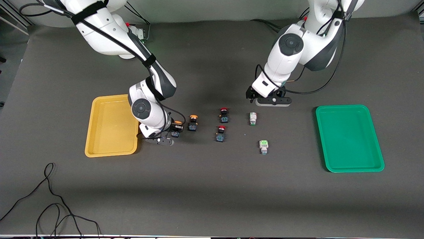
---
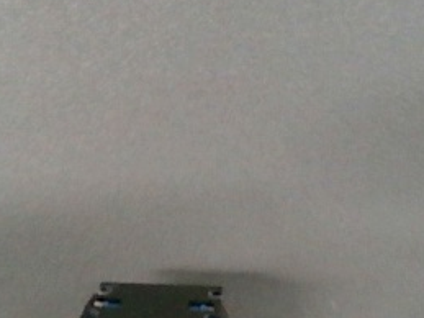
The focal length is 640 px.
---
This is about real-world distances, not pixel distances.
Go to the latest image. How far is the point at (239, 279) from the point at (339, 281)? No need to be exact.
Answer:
3 centimeters
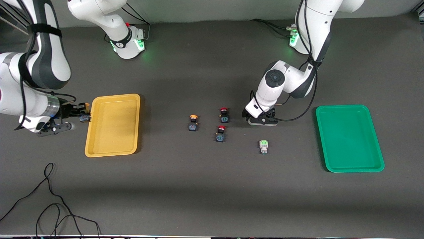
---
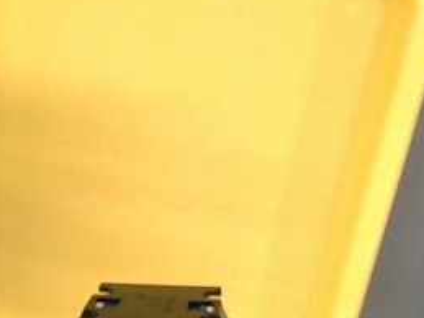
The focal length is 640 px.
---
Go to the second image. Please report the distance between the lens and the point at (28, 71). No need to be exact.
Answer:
17 centimeters
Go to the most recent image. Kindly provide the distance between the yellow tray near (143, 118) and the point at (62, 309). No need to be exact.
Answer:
14 centimeters
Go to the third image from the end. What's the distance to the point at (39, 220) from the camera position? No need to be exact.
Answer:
18 centimeters
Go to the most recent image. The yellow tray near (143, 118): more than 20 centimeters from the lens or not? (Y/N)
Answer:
Y
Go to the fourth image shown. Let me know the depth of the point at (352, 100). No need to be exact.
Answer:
36 centimeters
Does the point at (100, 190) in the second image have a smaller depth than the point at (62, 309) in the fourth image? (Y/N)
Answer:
Y
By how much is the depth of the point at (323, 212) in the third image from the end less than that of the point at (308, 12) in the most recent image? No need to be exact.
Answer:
17 centimeters
